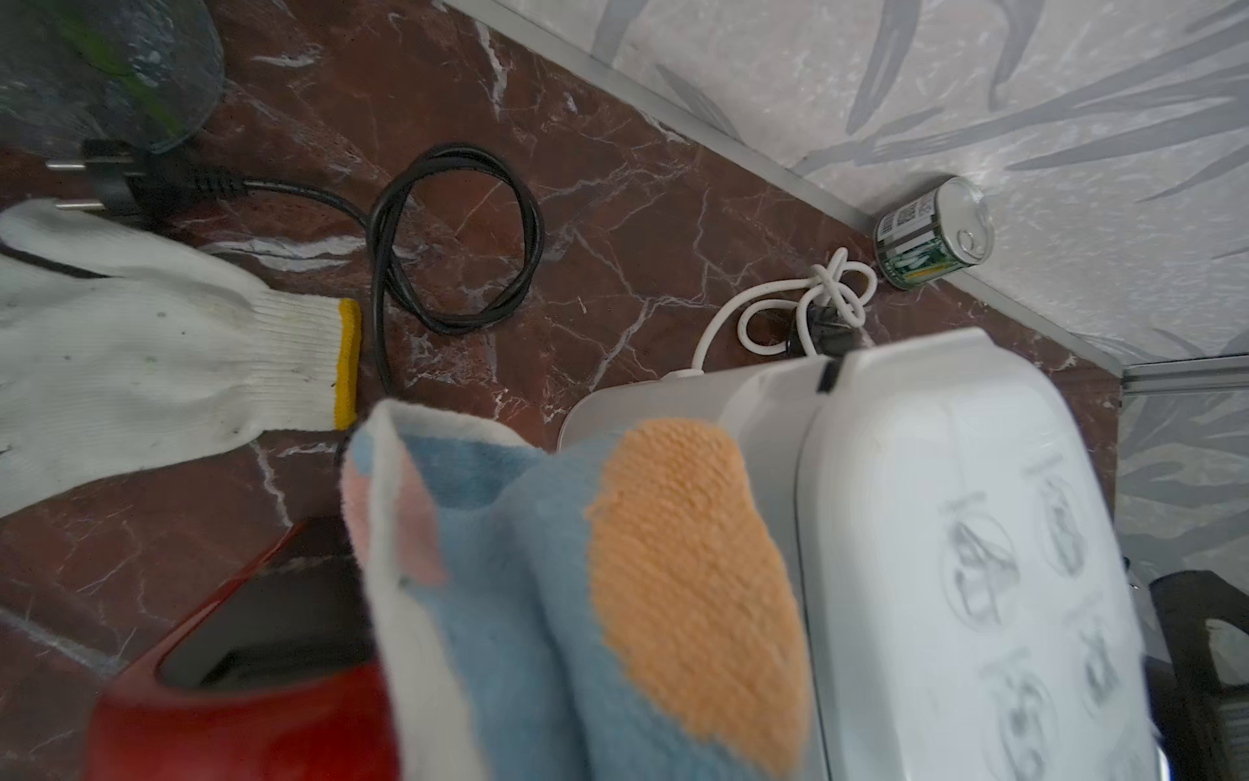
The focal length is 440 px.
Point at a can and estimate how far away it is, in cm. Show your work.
Position in the image: (934, 237)
Edges: (918, 198), (947, 273)
Apparent span = sqrt((947 - 918)^2 + (273 - 198)^2) = 80 px
True span ≈ 6.8 cm
Distance = focal length * true span / apparent span = 440 * 6.8 / 80 = 37.4 cm
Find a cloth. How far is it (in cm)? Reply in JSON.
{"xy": [592, 641], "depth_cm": 5.0}
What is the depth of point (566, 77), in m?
0.327
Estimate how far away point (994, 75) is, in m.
0.302
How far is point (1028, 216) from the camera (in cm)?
41.3
